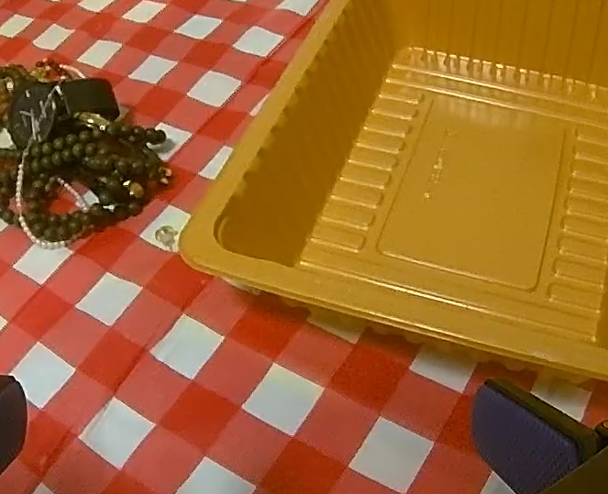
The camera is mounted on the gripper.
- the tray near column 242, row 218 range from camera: 304 mm
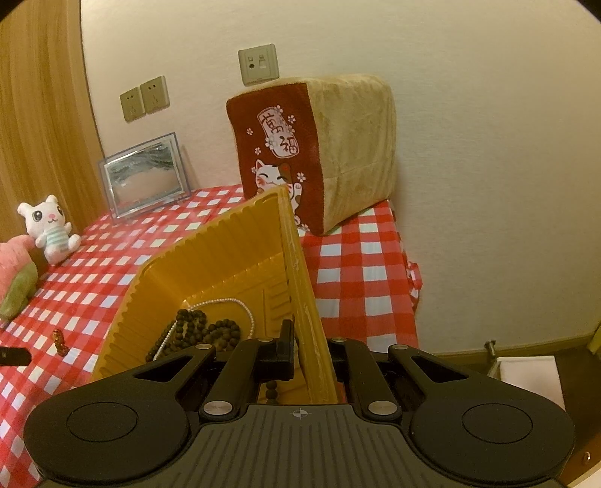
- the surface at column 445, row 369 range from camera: 69 mm
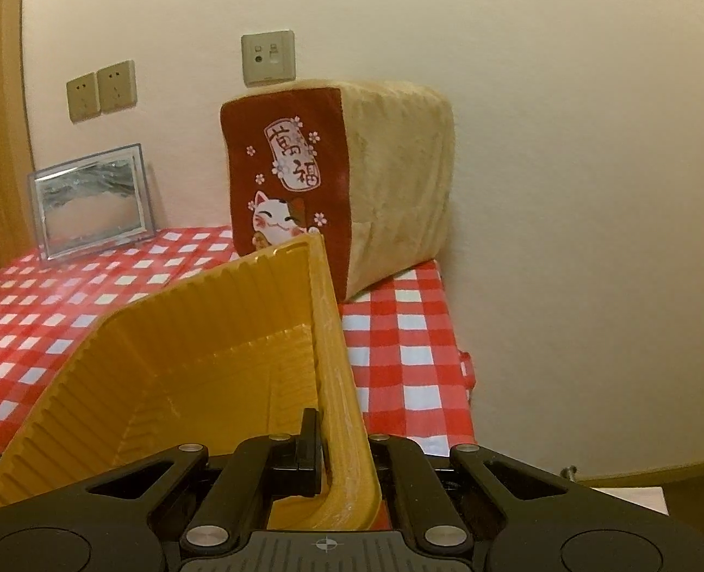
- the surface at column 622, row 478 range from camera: 856 mm
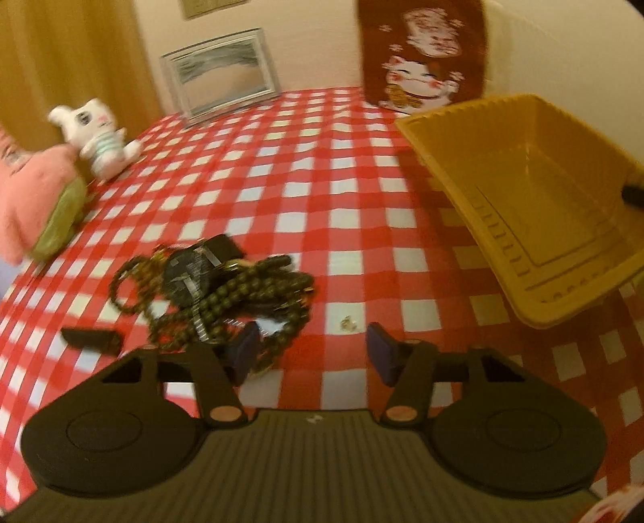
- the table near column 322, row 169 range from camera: 347 mm
